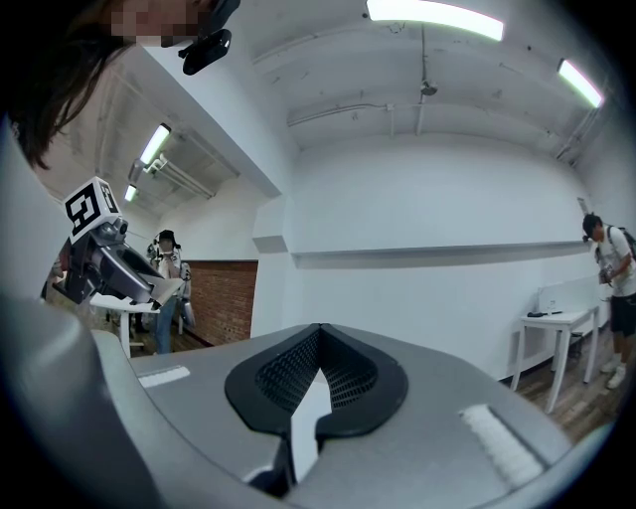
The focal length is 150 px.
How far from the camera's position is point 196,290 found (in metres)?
2.156

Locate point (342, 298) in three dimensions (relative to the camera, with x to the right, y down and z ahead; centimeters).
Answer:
(21.4, 46.0, 140.6)

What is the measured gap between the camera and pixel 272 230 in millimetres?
1478

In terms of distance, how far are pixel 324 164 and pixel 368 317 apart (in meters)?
1.821

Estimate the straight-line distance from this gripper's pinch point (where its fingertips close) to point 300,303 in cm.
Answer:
152.4

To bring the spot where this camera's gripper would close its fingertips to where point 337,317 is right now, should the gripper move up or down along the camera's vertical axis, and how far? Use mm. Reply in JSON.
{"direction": "down", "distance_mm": 586}

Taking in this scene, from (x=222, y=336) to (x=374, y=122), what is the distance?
3496 millimetres

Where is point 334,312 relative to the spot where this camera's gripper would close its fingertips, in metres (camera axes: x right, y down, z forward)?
(0.144, 0.544, 1.284)

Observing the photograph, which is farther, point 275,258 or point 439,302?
point 275,258

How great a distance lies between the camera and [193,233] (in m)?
2.486

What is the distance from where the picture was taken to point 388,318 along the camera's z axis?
1213 mm

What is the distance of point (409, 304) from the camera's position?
1182mm

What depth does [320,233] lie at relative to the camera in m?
1.493

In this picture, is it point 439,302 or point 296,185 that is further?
point 296,185

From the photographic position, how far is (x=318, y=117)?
1.494 meters

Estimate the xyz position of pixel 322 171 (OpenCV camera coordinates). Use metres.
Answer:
(0.027, -0.989, 1.725)

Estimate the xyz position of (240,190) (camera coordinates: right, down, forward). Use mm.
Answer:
(-1337, -1029, 2252)

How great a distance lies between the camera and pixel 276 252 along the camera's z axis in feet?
5.105

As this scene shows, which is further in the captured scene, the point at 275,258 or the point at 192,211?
the point at 192,211

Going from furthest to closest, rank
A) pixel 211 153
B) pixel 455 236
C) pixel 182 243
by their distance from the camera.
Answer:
pixel 182 243 → pixel 211 153 → pixel 455 236

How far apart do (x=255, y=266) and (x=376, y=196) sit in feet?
5.385

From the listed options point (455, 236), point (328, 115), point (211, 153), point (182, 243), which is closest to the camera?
point (455, 236)

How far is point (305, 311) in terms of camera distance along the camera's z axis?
148.8 cm

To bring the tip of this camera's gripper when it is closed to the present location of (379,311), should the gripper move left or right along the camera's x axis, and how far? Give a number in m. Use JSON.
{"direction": "right", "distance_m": 0.542}

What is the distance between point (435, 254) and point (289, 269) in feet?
4.740

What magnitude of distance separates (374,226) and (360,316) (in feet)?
2.792

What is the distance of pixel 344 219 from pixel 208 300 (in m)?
2.355
